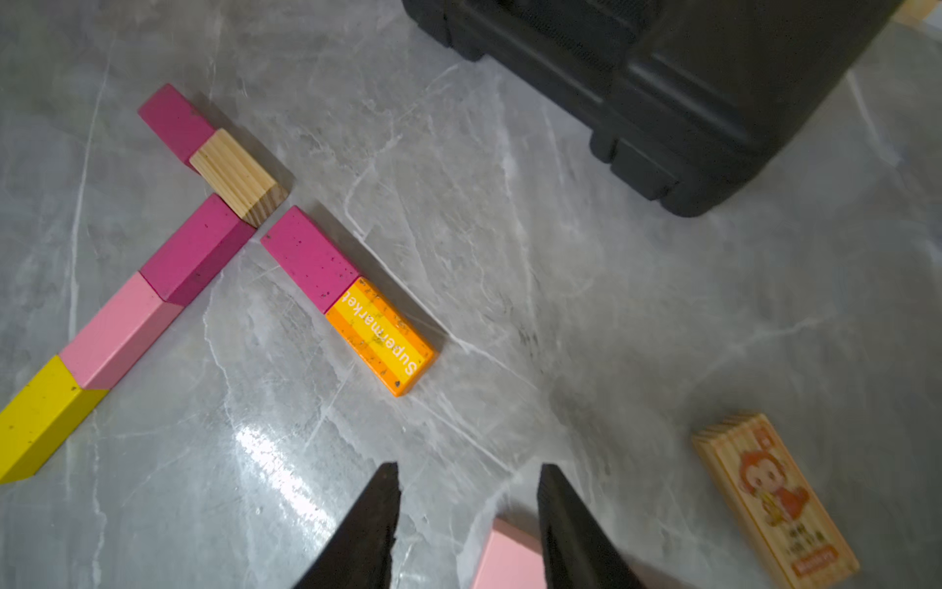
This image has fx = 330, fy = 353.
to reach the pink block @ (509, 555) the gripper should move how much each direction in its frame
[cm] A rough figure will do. right 2, down 7 and forward 2
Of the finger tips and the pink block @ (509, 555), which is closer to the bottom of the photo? the pink block @ (509, 555)
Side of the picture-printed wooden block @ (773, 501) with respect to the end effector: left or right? right
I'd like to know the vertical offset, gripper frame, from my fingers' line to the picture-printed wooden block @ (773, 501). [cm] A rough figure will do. down 5
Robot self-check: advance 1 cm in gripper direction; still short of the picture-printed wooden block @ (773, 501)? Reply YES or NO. YES
